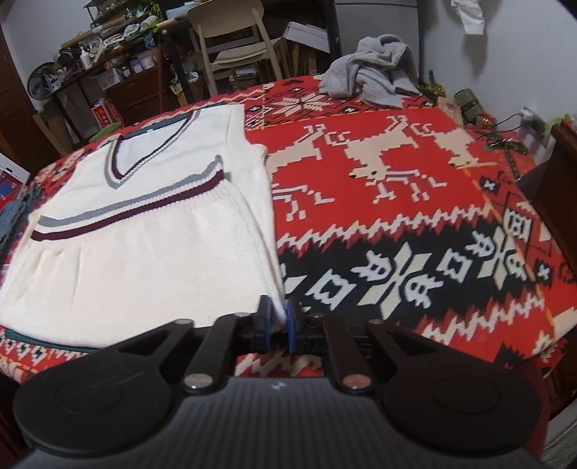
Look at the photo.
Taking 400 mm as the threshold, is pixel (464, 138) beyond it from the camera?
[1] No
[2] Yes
[1] No
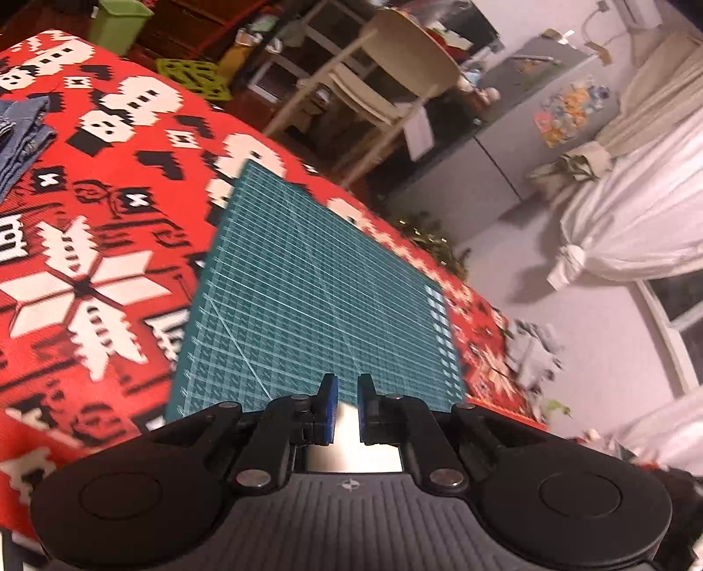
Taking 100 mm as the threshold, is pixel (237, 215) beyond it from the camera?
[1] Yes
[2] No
[1] Yes
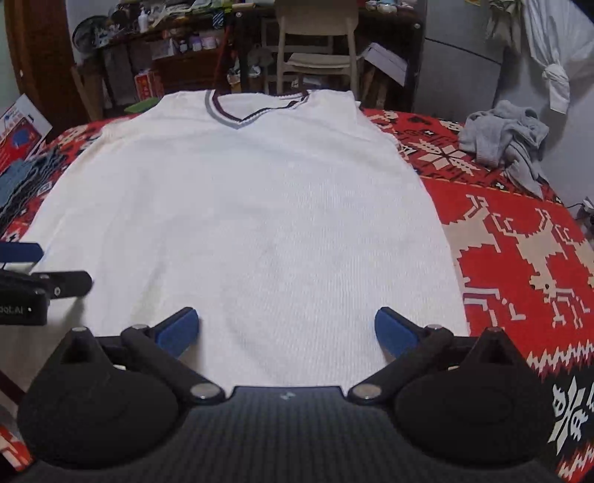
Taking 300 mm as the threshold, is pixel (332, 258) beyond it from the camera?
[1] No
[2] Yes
[1] No
